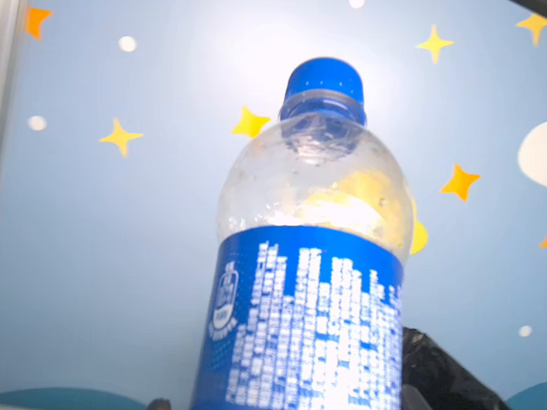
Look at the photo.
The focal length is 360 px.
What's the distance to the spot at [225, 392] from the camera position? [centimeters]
Depth: 7.4cm.
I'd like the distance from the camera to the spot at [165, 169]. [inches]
It's roughly 22.0in from the lens.
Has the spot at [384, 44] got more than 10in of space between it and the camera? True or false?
true
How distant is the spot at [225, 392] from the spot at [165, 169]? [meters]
Estimated: 0.516m.
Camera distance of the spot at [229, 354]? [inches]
3.0in or so.
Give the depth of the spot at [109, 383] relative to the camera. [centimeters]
It's about 63.2cm away.
